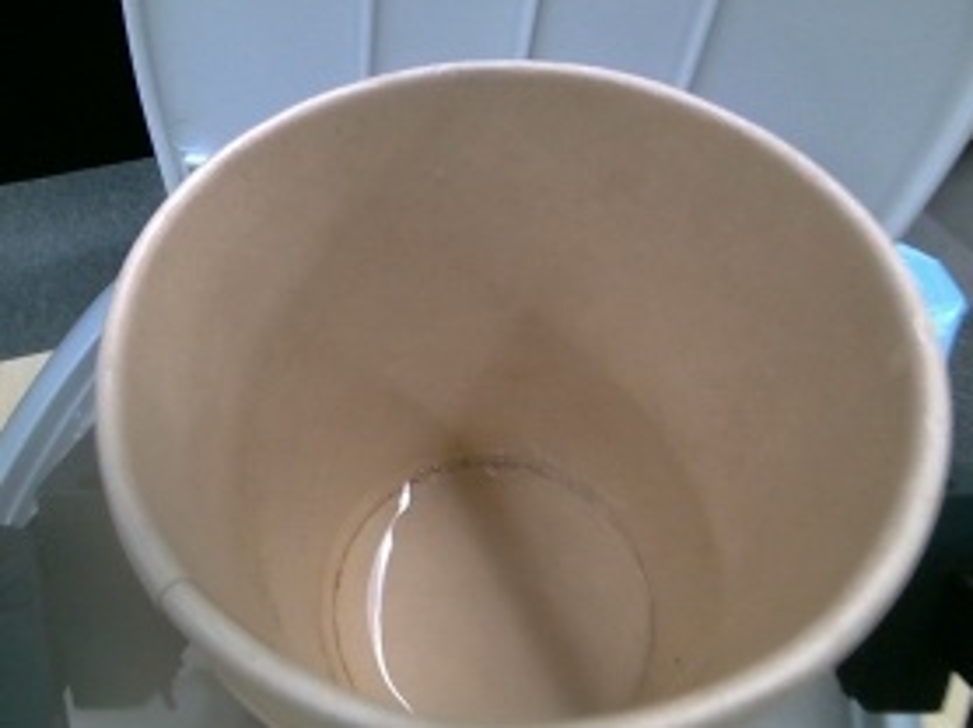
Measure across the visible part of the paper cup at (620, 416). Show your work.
Actual size ≈ 7.3 cm
Endpoints: (99, 416), (950, 416)
Size in pixels = 950 − 99 = 851 px
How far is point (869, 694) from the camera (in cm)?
7.6
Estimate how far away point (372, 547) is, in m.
0.153
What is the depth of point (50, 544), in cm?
7.2
